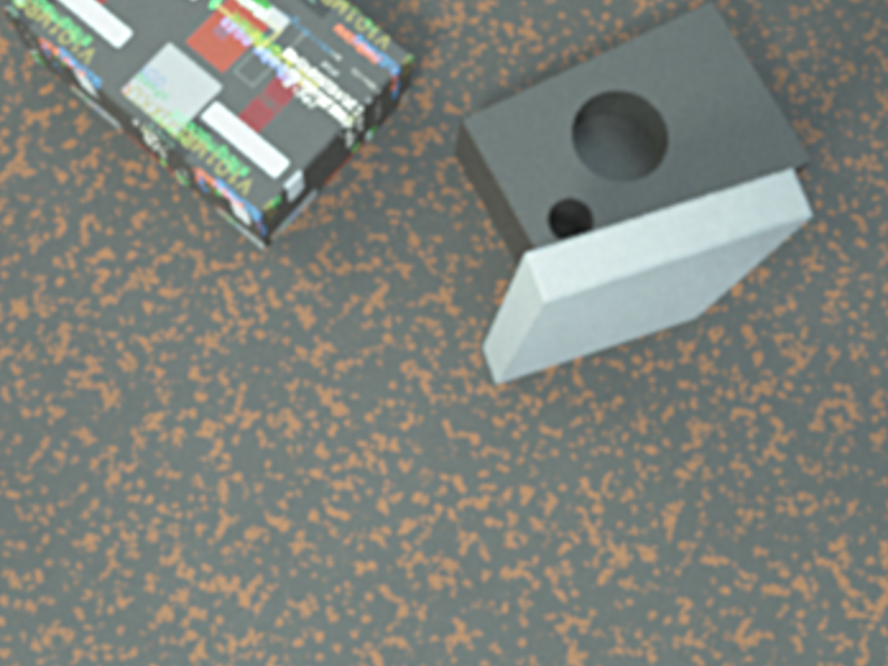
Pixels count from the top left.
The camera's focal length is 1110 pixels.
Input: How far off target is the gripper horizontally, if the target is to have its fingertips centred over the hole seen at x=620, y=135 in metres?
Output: 0.17
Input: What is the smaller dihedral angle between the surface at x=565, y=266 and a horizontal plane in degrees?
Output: 0
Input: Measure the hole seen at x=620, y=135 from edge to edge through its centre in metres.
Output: 0.03
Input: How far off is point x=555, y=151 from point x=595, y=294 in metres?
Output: 0.09
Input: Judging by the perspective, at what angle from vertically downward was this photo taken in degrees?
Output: 14
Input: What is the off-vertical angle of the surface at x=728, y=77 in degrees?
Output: 90
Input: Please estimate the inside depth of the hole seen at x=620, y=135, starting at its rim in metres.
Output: 0.02
